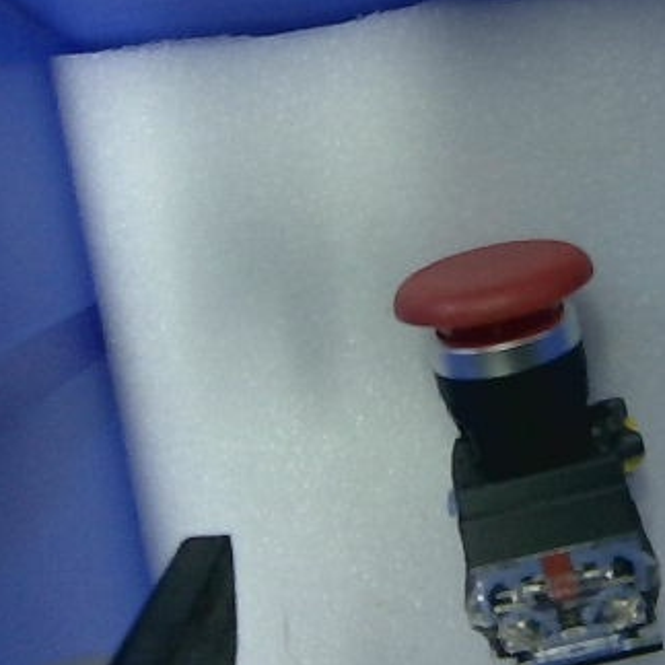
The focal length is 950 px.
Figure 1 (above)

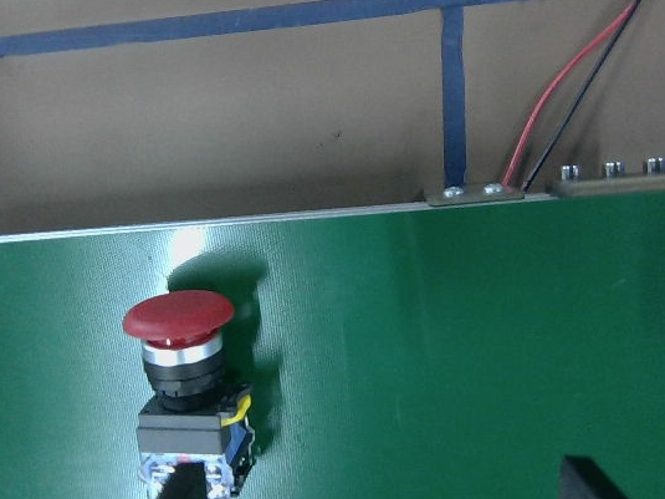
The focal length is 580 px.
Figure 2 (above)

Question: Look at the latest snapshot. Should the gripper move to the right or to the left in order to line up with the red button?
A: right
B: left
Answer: B

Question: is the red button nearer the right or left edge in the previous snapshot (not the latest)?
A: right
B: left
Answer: A

